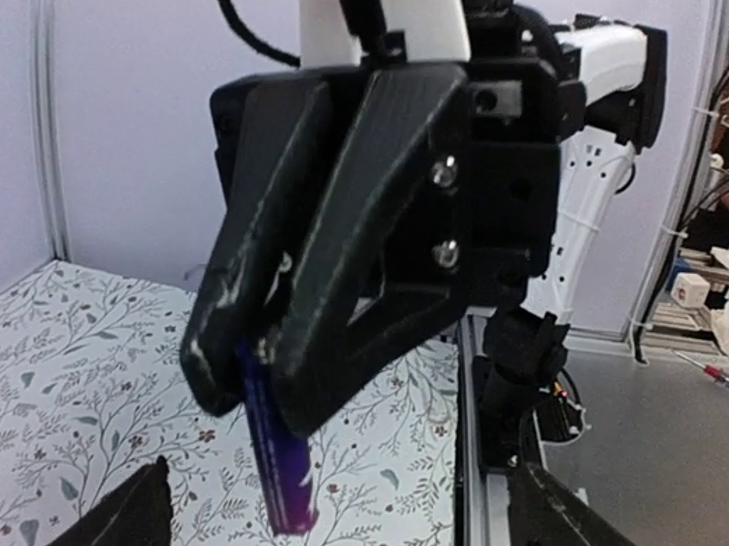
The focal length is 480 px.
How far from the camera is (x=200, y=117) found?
649 millimetres

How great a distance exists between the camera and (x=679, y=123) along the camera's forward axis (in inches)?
21.82

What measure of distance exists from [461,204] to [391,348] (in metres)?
0.038

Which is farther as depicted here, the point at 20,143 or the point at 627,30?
the point at 20,143

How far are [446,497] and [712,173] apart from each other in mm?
579

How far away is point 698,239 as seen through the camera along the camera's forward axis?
114.6cm

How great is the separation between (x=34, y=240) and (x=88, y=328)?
0.920 feet

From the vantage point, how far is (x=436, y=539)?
1.244ft

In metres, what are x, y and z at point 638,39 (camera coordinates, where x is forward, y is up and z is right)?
(0.324, 0.193, 0.235)

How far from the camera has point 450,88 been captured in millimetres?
93

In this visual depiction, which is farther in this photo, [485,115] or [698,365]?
[698,365]

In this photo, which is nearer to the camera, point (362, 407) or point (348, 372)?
point (348, 372)

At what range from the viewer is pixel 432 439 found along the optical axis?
49.5cm

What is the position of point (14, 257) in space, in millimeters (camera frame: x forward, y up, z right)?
(664, 20, -598)

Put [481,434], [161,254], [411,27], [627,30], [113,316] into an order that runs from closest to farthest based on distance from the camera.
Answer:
[411,27]
[627,30]
[481,434]
[113,316]
[161,254]

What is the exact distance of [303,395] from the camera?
6.7 centimetres

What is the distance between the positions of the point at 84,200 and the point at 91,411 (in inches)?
17.61

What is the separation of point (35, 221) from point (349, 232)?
86.4 centimetres

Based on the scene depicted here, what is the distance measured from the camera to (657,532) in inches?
14.89

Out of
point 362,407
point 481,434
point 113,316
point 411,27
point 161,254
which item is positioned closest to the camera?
point 411,27

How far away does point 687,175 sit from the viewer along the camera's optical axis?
1.869 feet

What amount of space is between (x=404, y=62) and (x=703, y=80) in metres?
0.643

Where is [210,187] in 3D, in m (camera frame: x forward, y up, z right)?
(0.695, 0.130, -0.236)
